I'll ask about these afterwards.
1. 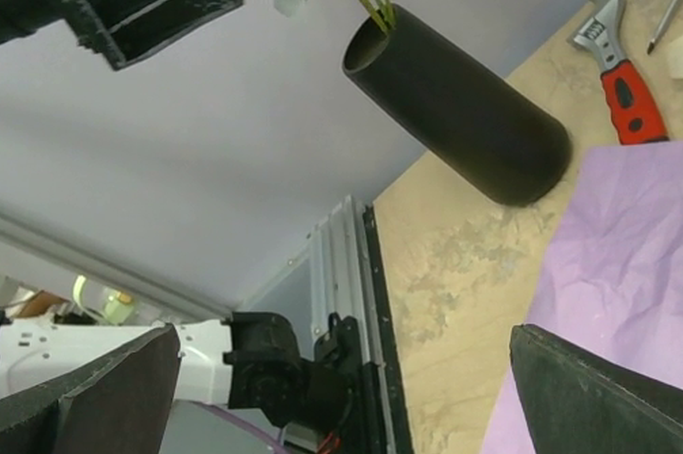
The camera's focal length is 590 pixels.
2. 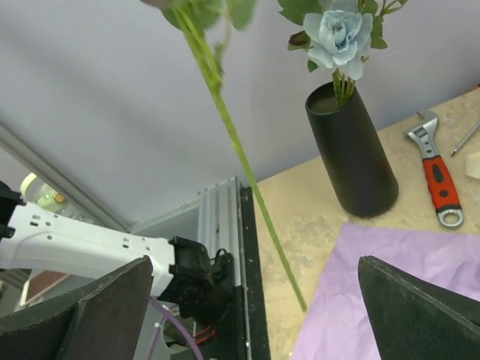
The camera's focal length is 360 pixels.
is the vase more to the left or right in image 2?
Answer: right
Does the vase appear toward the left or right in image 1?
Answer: right
